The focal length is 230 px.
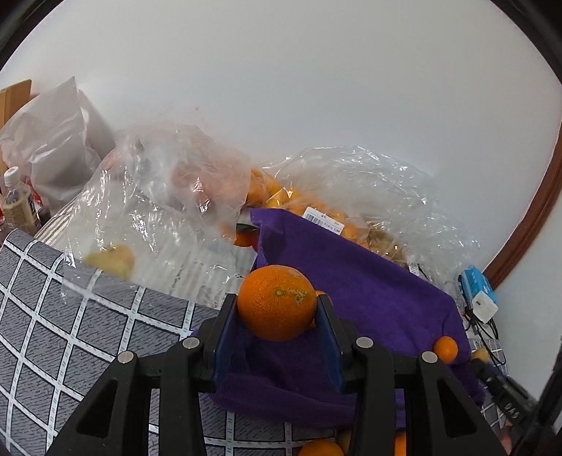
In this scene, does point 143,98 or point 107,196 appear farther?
point 143,98

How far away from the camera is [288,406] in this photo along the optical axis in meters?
0.104

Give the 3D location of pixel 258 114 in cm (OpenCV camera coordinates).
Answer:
(-3.5, -18.4, 32.8)

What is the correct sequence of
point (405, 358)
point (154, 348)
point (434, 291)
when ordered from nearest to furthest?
point (405, 358) → point (154, 348) → point (434, 291)

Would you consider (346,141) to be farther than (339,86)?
Yes

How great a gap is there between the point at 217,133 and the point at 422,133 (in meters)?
0.359

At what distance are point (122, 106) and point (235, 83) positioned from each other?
231 millimetres

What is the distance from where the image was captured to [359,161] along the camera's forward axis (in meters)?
0.301

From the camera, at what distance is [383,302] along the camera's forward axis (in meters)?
0.259

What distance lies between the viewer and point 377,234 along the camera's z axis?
0.341 metres

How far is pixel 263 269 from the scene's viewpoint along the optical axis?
0.368 feet

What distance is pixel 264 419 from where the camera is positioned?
113mm

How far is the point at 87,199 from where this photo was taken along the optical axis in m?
0.150

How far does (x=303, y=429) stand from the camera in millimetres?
115

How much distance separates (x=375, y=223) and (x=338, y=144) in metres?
0.145

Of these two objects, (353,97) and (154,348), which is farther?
(353,97)

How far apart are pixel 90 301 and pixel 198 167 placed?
0.560 ft

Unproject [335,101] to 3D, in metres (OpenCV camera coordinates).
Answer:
(0.086, -0.202, 0.311)

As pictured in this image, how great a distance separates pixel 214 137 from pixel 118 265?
26.8cm

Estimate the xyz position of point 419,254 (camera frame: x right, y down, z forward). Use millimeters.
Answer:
(230, 40, 320)

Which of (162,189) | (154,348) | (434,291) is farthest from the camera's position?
(434,291)

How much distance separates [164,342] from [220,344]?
0.303 feet

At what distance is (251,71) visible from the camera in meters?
0.288
